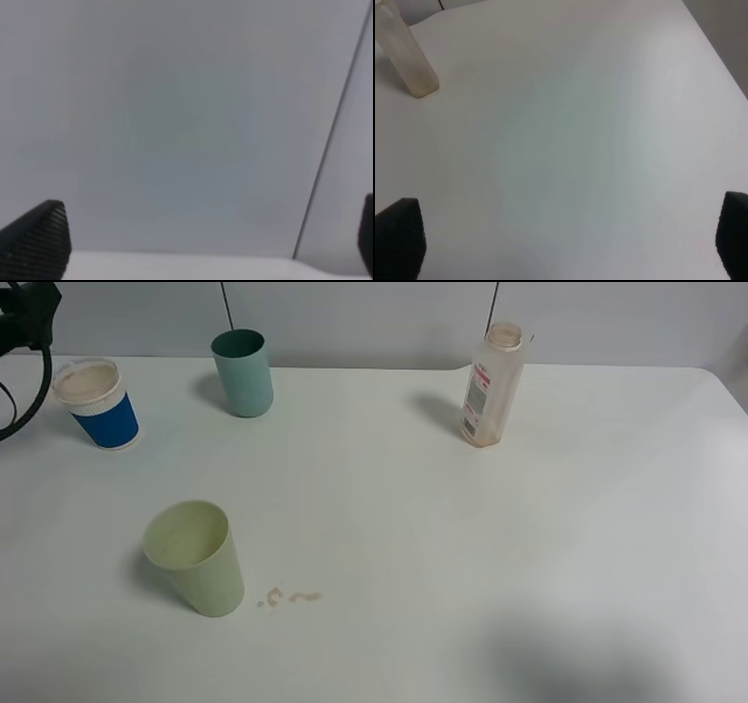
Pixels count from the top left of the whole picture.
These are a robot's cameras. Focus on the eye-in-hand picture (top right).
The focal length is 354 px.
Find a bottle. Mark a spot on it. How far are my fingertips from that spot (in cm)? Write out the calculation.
Where the fingertips would meet: pixel (570, 228), depth ≈ 12.0 cm
Bottle: pixel (406, 58), depth ≈ 48.7 cm
Ahead = object depth - fingertip depth = 48.7 - 12.0 = 36.7 cm
Right of the fingertips ≈ -21.4 cm
Down from the fingertips ≈ -14.2 cm
Total distance = √(ahead² + right² + down²) = √(36.7² + (-21.4)² + (-14.2)²) = 44.8 cm
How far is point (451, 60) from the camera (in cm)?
58.0
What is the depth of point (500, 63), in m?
0.563
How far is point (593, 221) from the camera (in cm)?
38.0
